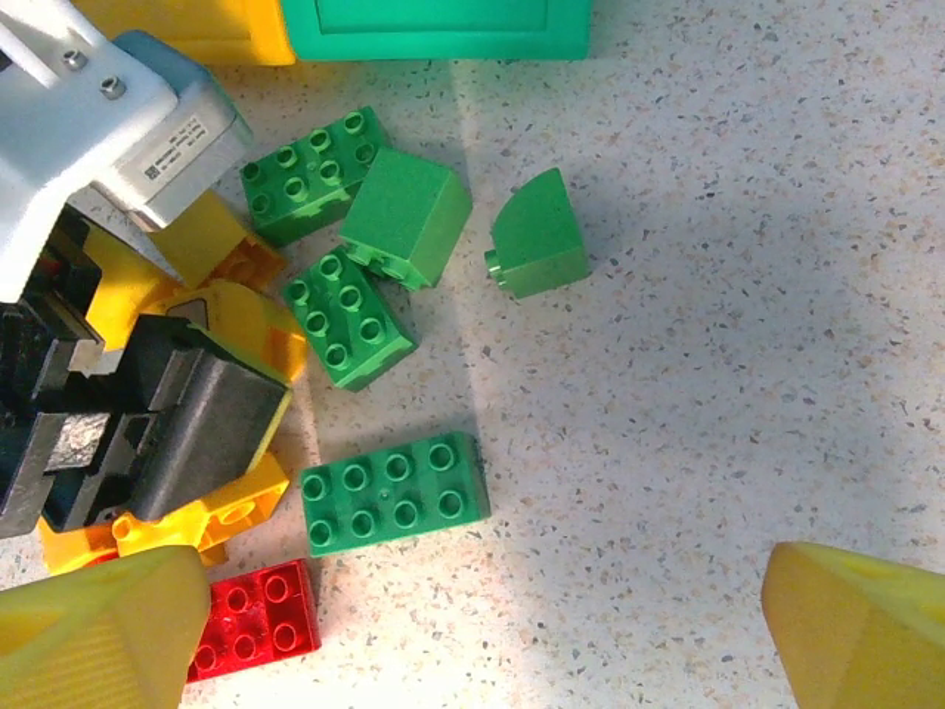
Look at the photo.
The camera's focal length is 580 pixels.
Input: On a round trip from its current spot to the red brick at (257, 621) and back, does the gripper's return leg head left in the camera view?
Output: no
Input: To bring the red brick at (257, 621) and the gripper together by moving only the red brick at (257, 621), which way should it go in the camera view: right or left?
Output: right
